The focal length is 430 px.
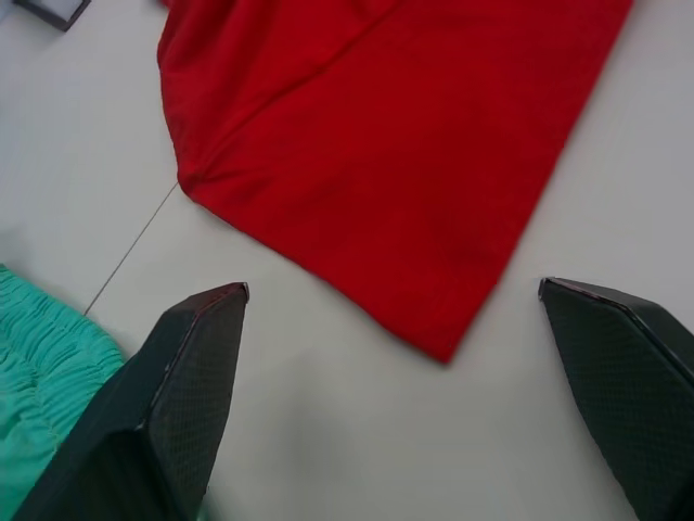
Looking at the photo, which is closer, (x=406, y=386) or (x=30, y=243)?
(x=406, y=386)

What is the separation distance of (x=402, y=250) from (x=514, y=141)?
1.64 inches

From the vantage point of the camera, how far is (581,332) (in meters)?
0.08

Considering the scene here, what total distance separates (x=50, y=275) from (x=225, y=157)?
12.1 cm

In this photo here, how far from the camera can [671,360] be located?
61 mm

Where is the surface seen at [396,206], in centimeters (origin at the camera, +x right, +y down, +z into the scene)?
(1.4, -1.5, 12.3)

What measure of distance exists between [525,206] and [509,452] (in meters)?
0.06

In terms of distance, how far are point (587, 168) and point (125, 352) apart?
6.48 inches

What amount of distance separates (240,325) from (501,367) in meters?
0.06

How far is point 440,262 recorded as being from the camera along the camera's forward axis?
0.11m

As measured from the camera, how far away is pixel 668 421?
0.06m

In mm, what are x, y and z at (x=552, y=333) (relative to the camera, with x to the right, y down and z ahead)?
(46, 16, 94)

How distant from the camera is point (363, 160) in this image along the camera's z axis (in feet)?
0.45

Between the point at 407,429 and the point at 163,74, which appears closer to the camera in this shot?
the point at 407,429

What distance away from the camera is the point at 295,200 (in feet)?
0.48

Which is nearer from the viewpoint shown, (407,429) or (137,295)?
(407,429)

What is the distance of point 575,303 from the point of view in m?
0.08

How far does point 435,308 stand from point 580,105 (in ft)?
0.21

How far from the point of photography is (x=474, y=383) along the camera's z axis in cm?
9.7

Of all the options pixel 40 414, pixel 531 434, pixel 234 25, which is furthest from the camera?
pixel 234 25

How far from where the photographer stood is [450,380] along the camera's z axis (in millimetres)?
100

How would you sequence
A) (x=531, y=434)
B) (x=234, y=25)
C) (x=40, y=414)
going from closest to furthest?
(x=531, y=434)
(x=40, y=414)
(x=234, y=25)

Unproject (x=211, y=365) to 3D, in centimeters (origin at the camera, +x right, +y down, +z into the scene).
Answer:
(-2.4, 1.9, 7.5)
